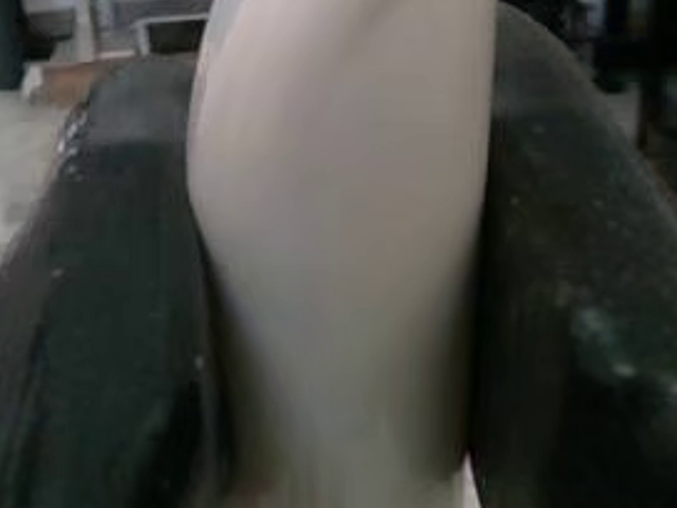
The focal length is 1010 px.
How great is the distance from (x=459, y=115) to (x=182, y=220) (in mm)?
19

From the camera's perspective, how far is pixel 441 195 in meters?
0.065

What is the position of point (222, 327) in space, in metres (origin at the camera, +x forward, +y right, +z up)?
(0.071, -0.008, -0.005)

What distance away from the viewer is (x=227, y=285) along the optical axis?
68 millimetres

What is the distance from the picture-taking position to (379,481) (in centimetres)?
7.9

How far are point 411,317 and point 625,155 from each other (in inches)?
0.79

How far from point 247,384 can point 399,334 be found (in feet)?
0.038

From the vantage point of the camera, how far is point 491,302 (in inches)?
2.78

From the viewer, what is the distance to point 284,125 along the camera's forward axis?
0.197ft

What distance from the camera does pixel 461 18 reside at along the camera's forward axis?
61 mm

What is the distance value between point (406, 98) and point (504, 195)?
0.013 meters

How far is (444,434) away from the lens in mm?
79

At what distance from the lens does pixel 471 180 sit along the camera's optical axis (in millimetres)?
66

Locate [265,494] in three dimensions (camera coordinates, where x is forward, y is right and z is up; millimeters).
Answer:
(80, -6, -18)

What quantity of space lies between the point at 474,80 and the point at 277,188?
0.046 feet

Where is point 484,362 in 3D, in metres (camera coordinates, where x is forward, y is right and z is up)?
(0.072, 0.010, -0.007)

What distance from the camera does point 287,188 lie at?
62 millimetres
